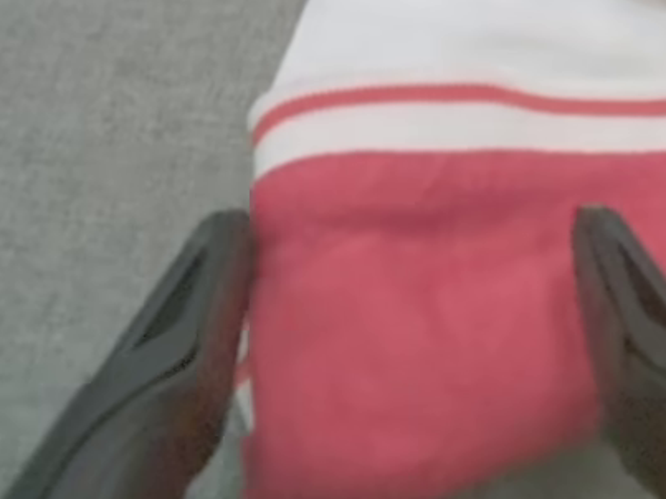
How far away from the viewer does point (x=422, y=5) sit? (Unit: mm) 139
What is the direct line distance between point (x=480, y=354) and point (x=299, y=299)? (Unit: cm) 2.4
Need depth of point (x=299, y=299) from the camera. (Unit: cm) 10.8
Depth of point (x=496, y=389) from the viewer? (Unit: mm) 101
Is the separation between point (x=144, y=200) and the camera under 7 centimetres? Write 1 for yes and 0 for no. 0
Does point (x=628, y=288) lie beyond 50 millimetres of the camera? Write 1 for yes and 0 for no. 1
